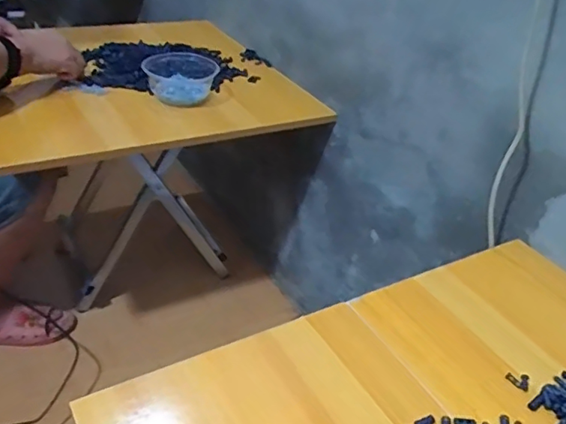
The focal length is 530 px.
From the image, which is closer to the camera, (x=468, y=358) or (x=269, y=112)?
(x=468, y=358)

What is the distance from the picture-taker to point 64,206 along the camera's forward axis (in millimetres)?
1297

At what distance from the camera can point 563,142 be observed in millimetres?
660

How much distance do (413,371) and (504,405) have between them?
85 mm

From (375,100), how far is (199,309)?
0.638m

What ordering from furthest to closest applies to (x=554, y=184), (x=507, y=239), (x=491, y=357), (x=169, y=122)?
(x=169, y=122) → (x=507, y=239) → (x=554, y=184) → (x=491, y=357)

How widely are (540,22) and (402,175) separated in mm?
337

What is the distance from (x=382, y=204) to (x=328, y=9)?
1.273 ft

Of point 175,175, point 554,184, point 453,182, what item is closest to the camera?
point 554,184

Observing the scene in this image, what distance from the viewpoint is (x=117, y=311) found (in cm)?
120.0

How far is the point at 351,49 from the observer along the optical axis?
0.971 meters

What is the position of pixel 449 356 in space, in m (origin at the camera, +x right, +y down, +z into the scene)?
(0.167, 0.145, 0.544)

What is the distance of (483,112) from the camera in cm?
77.5

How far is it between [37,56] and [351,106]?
1.805ft

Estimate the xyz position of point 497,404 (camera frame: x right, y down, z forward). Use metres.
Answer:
(0.198, 0.178, 0.501)

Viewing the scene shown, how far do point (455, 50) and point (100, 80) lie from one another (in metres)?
0.655

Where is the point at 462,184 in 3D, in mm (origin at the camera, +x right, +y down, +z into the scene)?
(273, -42, 824)

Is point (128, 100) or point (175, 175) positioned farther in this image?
point (175, 175)

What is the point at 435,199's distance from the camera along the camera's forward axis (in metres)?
0.870

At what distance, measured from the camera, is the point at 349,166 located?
104.2 centimetres

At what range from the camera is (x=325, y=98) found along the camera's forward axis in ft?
3.528

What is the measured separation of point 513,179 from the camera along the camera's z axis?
2.380 ft
